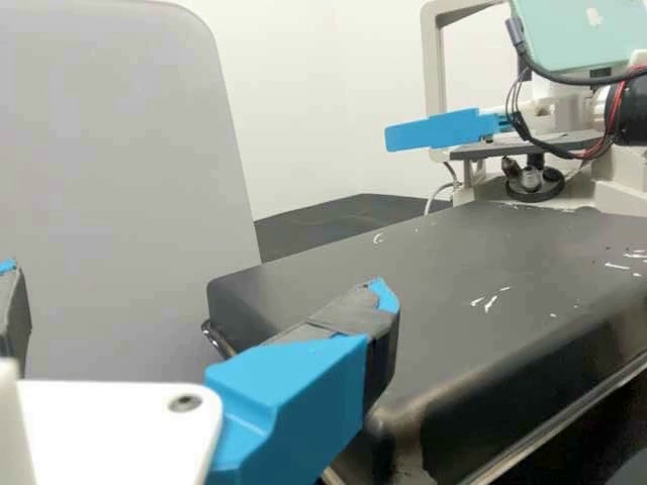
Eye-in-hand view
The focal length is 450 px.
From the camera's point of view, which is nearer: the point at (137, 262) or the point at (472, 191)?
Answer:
The point at (137, 262).
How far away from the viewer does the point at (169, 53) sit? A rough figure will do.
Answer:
It's roughly 16 inches from the lens.
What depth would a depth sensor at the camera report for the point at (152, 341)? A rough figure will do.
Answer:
The depth is 16 inches.
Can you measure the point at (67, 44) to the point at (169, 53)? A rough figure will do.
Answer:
Straight line: 3 inches.
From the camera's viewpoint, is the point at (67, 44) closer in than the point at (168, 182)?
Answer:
Yes.
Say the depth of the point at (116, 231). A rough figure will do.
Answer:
I'd say 15 inches.
